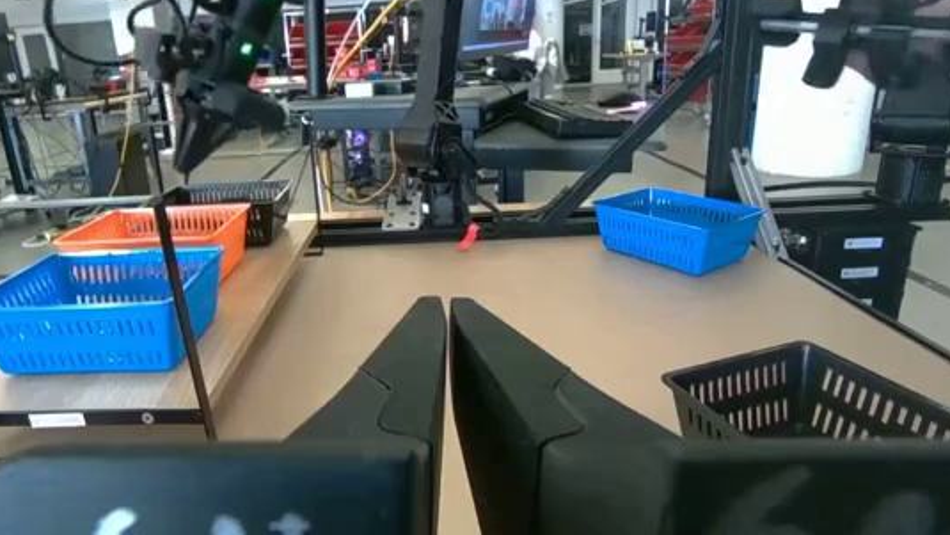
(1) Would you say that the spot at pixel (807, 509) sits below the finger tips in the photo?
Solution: Yes.
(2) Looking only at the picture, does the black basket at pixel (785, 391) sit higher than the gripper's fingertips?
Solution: No.
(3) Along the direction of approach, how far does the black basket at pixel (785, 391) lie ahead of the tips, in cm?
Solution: Approximately 21.1 cm.
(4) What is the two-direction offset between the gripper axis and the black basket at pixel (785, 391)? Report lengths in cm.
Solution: Right by 24.1 cm, down by 17.2 cm.
